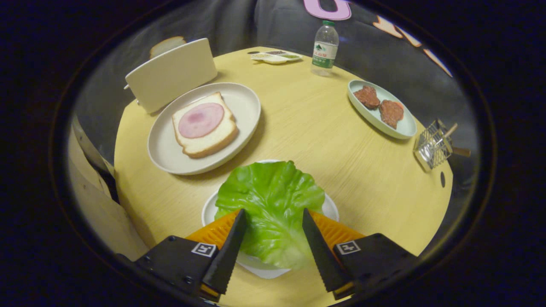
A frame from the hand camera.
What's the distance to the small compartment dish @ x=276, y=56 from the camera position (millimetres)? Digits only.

362

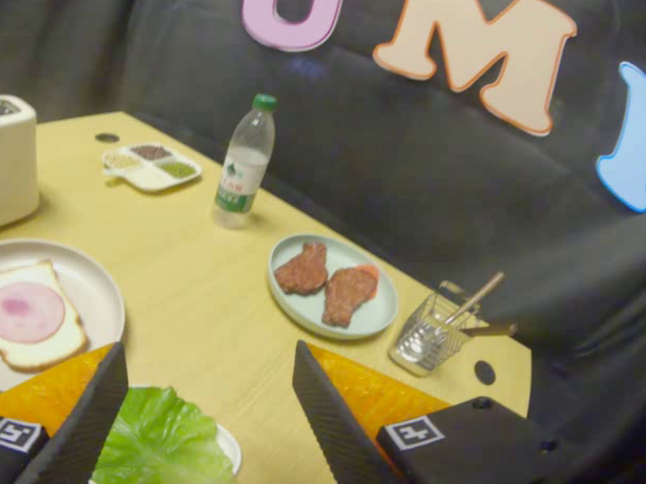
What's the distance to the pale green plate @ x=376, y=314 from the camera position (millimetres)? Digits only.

472

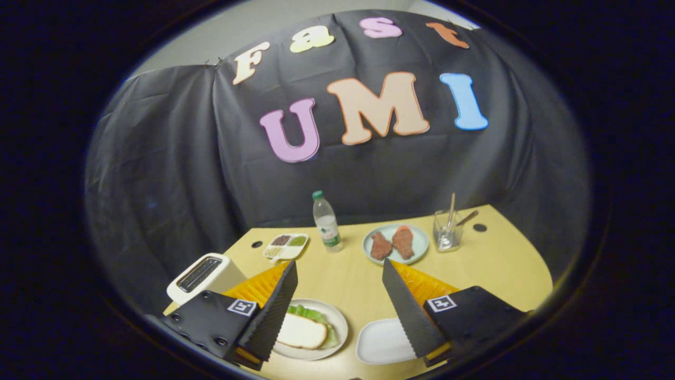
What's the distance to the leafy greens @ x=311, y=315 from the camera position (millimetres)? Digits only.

290

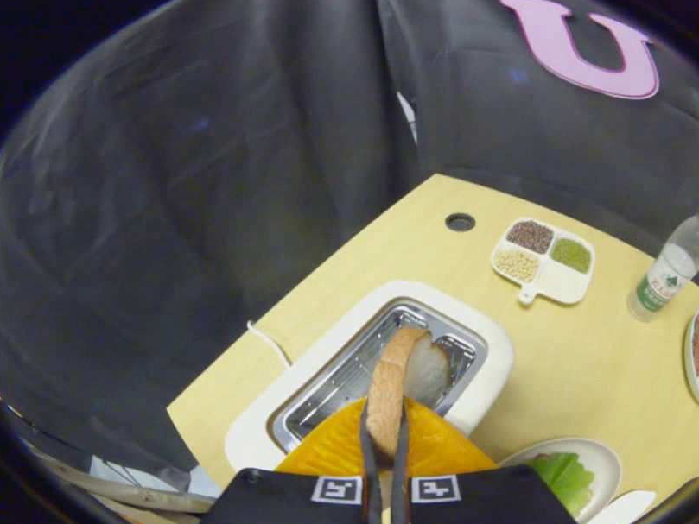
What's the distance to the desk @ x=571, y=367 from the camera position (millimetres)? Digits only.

248

